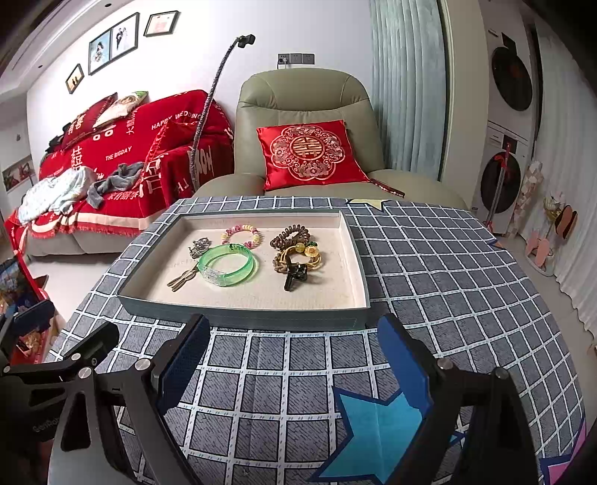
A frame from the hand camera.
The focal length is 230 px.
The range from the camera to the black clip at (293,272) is 269 mm.
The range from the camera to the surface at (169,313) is 221 mm.
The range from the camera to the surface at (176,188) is 825 mm.
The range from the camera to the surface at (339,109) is 1016 mm.
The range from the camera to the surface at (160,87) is 1240 mm.
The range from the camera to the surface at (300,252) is 319 mm.
